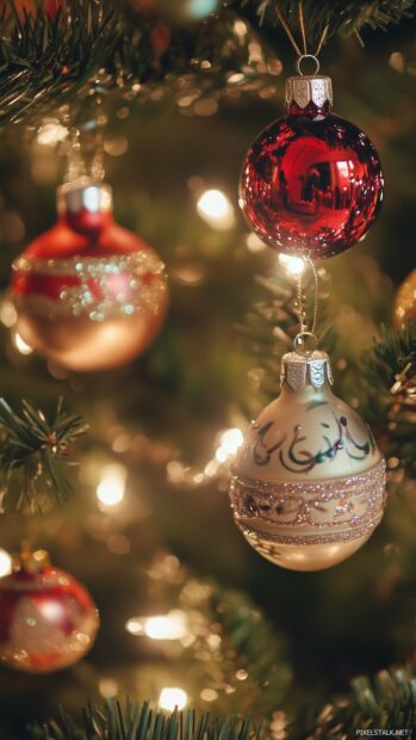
For this photo, is point x=1, y=110 or the red bauble with glitter at pixel x=89, y=287 closer to the camera?
Answer: point x=1, y=110
Range to the ornament hanging loop at pixel x=304, y=332, in mm? Digits only.
Answer: 518
Is the small red ornament at pixel x=311, y=176 more than 1000 millimeters from where the picture was taken? (Y/N)
Answer: N.
Tell me how far it is between the red ornament's silver cap at pixel x=84, y=197 and the red bauble with glitter at pixel x=89, y=287. Give it in mm. Digits only.
Answer: 40
If I'm looking through this camera, how far away is the red ornament's silver cap at pixel x=84, y=197, in mm? Digits only.
Answer: 594
